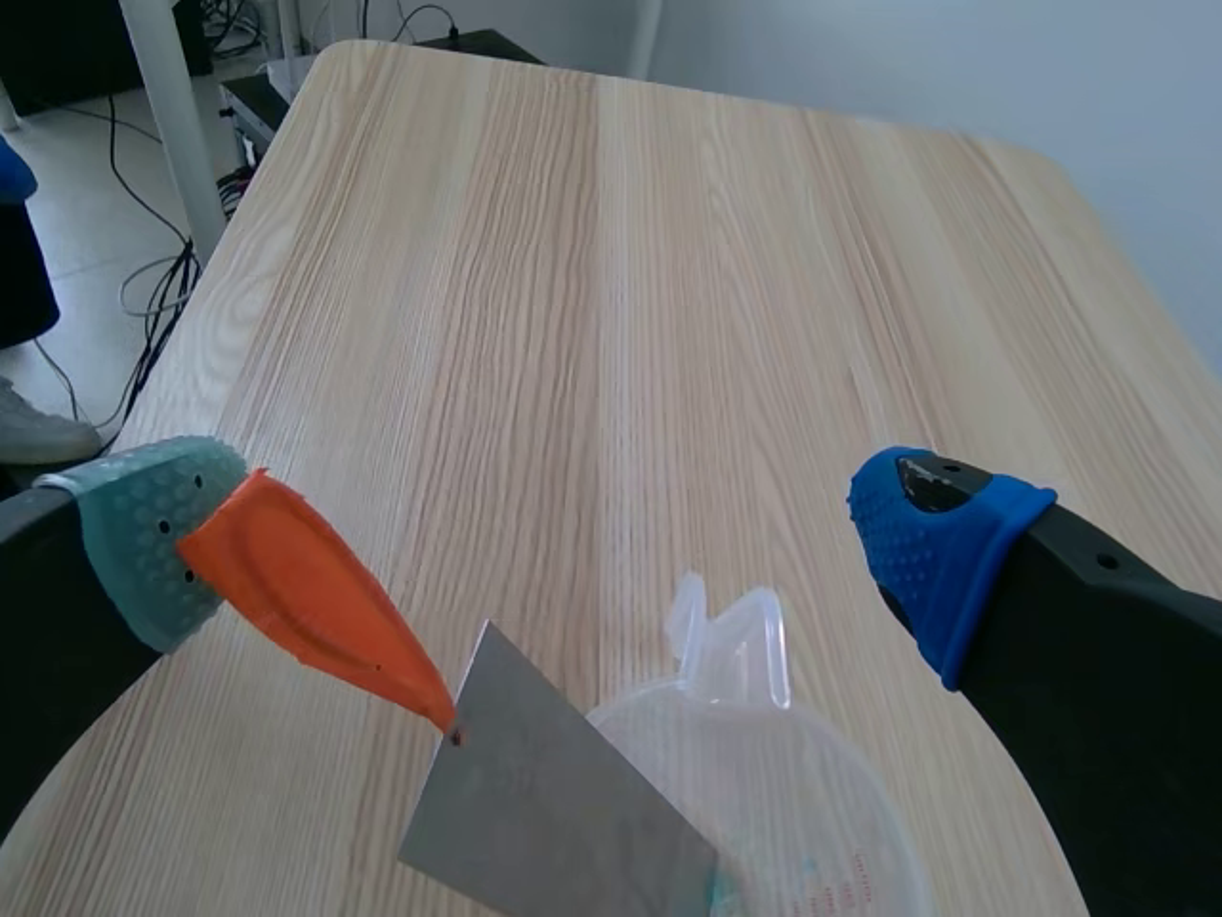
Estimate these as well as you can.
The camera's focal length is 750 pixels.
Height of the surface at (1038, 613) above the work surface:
19.8 cm
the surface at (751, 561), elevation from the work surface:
0.0 cm
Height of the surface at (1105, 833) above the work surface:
18.9 cm
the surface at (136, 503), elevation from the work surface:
18.3 cm
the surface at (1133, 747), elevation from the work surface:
19.9 cm
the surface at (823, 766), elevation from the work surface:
8.0 cm
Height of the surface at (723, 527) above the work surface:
0.0 cm
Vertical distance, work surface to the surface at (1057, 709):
19.3 cm
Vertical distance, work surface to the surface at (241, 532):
17.7 cm
